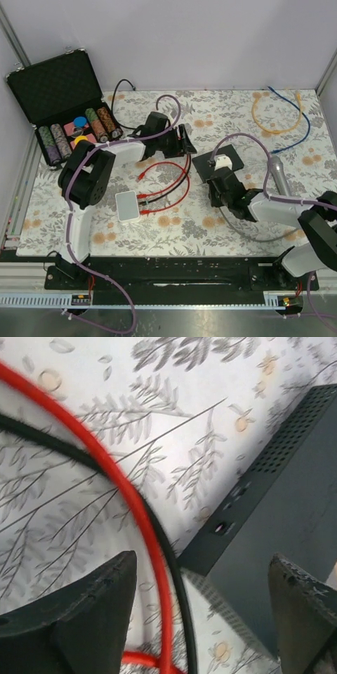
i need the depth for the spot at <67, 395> about 14.3 cm
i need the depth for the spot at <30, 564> about 14.3 cm
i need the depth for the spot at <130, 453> about 16.2 cm
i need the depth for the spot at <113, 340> about 15.1 cm
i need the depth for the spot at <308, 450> about 20.0 cm
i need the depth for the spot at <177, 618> about 19.1 cm
